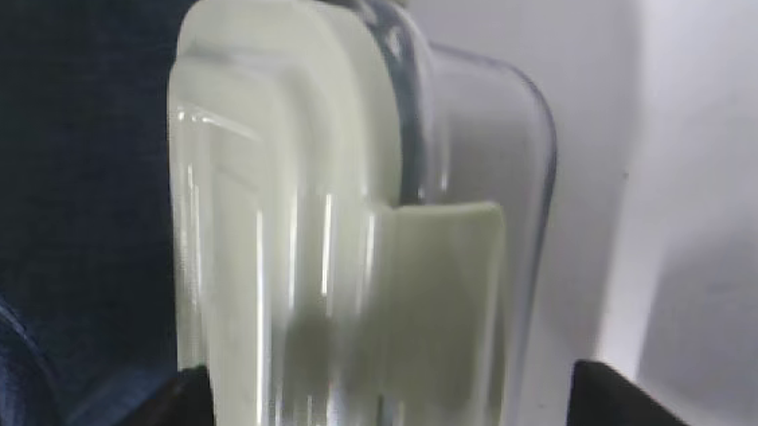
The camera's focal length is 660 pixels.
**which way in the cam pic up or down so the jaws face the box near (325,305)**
Up.

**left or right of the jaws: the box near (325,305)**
Left.

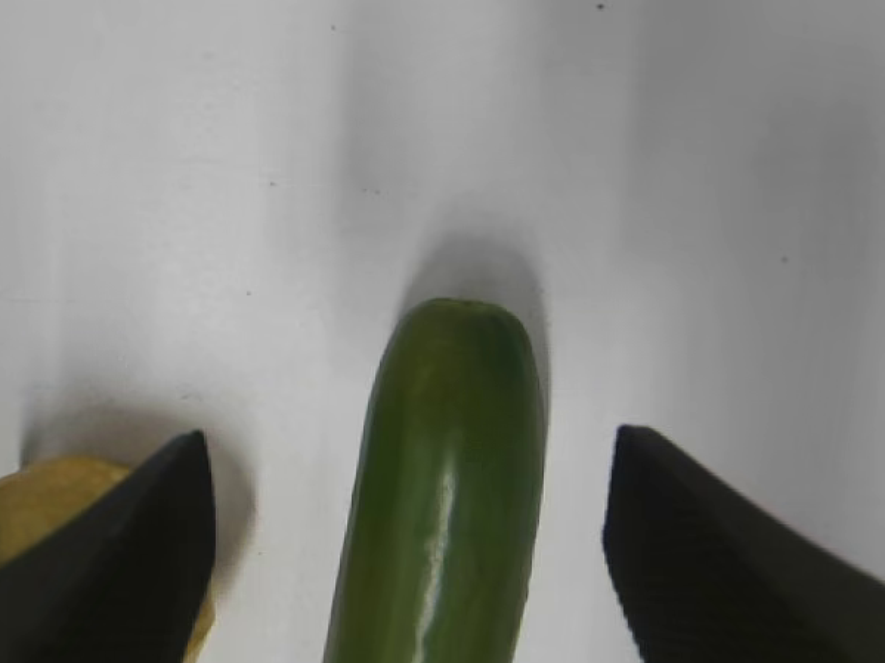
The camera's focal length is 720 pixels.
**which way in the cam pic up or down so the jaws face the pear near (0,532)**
Down.

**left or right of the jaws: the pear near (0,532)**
Left.

